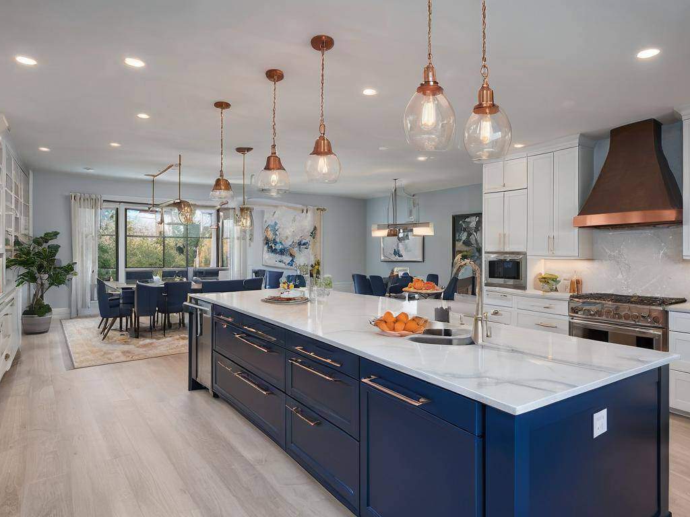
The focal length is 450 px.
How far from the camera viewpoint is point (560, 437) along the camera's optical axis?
153cm

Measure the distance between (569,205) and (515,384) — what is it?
3740 mm

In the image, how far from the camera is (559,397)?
144cm

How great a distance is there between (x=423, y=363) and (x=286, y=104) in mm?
2899

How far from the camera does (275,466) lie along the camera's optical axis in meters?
2.73

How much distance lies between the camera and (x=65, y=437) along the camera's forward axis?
3178 millimetres

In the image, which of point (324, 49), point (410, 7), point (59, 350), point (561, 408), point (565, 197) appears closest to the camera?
point (561, 408)

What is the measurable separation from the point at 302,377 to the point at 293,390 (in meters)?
0.16

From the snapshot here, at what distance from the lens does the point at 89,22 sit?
256cm

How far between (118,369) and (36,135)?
9.30 ft

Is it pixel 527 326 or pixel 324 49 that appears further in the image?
pixel 527 326

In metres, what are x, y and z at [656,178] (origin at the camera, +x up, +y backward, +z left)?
(0.72, -3.89, -2.77)

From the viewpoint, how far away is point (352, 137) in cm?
507

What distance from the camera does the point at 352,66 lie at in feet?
10.1

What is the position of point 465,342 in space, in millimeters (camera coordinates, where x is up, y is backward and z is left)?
(-418, -2196, -600)

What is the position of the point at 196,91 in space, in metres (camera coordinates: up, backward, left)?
(1.35, -3.66, 1.19)

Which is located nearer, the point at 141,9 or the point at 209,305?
the point at 141,9

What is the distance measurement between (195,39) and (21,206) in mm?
5572

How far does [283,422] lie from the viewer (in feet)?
9.14

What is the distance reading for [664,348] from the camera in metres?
3.54

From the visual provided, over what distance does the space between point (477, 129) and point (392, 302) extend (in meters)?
2.11

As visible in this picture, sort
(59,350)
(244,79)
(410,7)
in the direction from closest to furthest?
(410,7), (244,79), (59,350)
